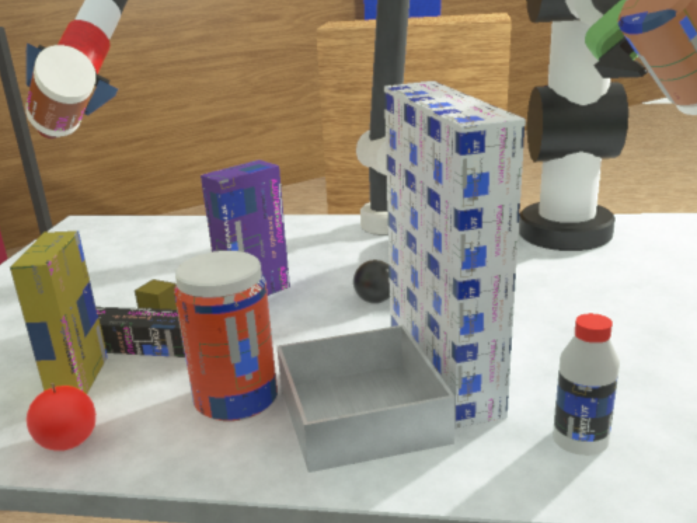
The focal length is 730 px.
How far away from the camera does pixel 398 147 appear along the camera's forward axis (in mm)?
739

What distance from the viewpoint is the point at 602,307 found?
903 mm

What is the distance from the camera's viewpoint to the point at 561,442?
65.2 centimetres

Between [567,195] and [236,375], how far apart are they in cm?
60.3

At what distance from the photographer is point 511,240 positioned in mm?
626

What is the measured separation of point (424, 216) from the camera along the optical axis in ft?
2.271

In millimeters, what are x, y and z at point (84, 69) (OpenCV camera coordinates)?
(-311, -225, 859)

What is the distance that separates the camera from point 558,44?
100.6 cm

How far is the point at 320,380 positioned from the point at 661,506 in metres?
0.347

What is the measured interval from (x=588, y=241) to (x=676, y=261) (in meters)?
0.119

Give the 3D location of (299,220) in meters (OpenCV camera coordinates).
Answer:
(-0.085, -0.069, 1.253)

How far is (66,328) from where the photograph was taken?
72.9cm

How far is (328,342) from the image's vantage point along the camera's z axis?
0.758 metres
